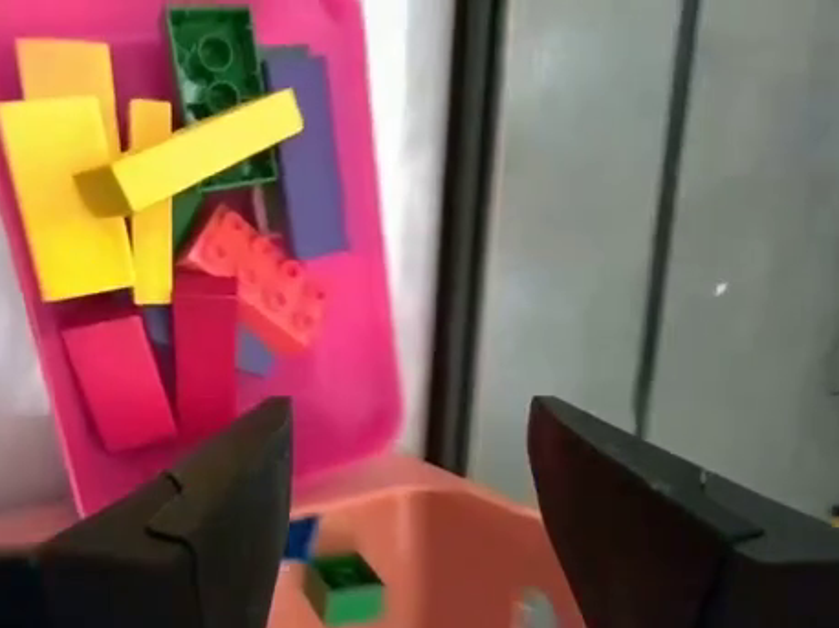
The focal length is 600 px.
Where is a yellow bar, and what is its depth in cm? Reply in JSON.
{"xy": [48, 129], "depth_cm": 18.0}
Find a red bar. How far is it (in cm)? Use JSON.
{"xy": [110, 354], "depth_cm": 23.3}
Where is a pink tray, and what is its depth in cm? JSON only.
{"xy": [337, 381], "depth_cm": 27.9}
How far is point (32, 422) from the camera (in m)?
0.253
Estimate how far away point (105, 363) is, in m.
0.233
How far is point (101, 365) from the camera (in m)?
0.233
